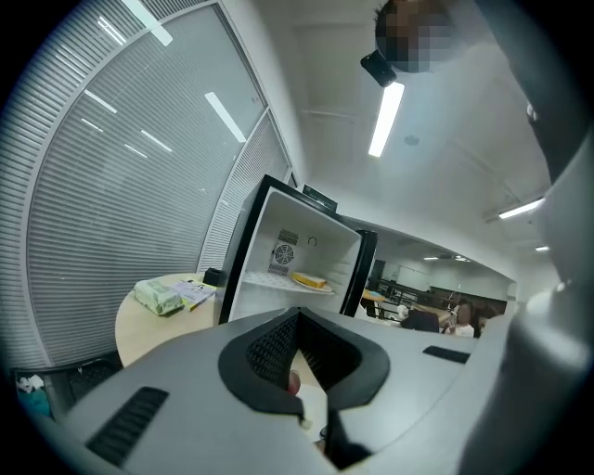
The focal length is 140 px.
(1) Which one's further back, point (x=263, y=265) or point (x=348, y=120)?
Solution: Point (x=348, y=120).
(2) depth of point (x=203, y=141)
Solution: Approx. 0.74 m.
(3) How far do you reckon point (x=203, y=326) is from point (x=238, y=194)?
Solution: Approx. 1.14 m.
